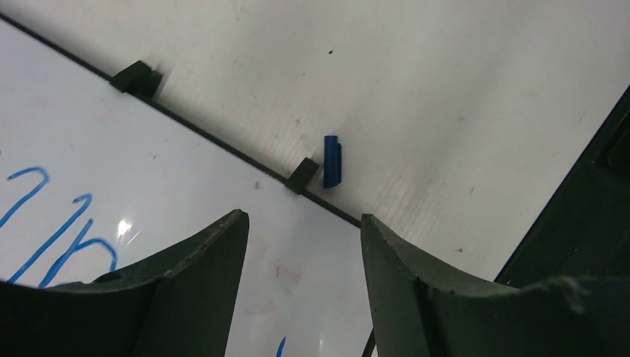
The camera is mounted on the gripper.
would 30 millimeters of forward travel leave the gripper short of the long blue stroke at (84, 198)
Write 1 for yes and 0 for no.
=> 1
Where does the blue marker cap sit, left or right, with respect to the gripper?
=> right
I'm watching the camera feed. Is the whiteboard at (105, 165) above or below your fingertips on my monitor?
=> above
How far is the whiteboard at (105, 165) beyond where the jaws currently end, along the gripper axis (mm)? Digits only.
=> 65
